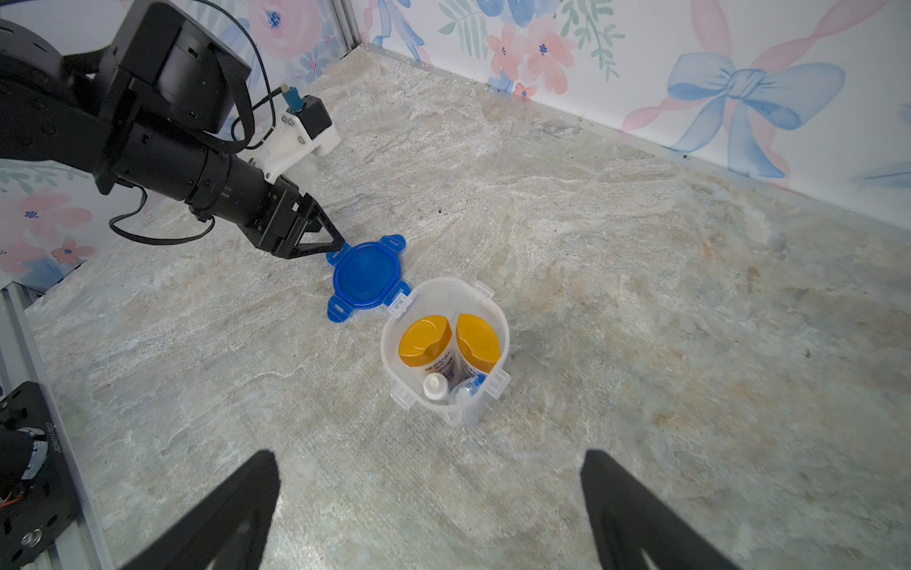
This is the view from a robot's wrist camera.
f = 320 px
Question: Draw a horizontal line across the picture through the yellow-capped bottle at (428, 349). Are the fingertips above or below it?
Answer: below

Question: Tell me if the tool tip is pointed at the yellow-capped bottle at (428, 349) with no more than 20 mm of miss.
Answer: no

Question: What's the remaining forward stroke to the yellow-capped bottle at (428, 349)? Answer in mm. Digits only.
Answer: 121

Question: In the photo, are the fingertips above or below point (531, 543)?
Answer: above

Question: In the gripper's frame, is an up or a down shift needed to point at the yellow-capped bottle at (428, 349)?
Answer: down

